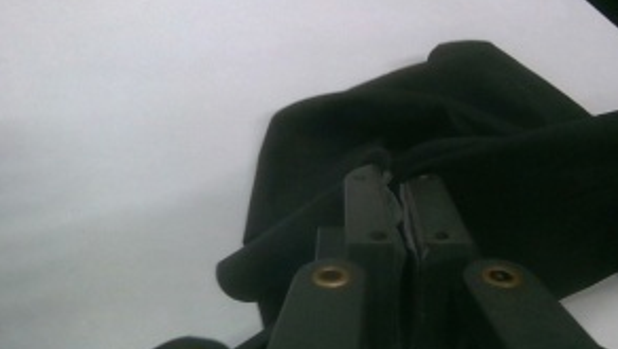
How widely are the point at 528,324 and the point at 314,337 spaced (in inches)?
1.11

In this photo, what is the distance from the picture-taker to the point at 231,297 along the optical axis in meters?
0.193

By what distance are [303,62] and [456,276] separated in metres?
0.253

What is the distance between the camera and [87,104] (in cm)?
24.1

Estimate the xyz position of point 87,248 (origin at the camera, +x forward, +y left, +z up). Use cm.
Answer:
(19.5, 9.0, -3.0)

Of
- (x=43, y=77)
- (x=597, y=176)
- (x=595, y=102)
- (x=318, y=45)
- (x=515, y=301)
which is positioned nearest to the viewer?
(x=515, y=301)

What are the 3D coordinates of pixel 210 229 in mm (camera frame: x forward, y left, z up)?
(214, 44, -25)

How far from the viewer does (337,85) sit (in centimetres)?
30.4

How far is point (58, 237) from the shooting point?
7.66 inches

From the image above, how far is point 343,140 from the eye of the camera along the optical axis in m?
0.258

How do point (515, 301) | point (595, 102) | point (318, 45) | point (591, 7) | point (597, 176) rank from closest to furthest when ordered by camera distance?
point (515, 301) < point (597, 176) < point (318, 45) < point (595, 102) < point (591, 7)

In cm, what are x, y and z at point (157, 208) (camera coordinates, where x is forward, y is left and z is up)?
(21.4, 6.8, -1.5)

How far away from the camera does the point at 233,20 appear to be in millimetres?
317

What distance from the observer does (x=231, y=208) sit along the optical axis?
22.4 centimetres

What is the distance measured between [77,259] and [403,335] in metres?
0.154

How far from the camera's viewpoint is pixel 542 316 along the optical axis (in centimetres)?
6.0

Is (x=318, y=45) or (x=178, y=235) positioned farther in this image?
(x=318, y=45)

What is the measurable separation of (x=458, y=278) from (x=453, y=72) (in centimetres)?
27.3

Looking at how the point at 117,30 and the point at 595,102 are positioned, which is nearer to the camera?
the point at 117,30

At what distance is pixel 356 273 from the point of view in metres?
0.073

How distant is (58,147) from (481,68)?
0.268 metres

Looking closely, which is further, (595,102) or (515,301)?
(595,102)

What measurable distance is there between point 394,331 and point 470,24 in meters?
0.392
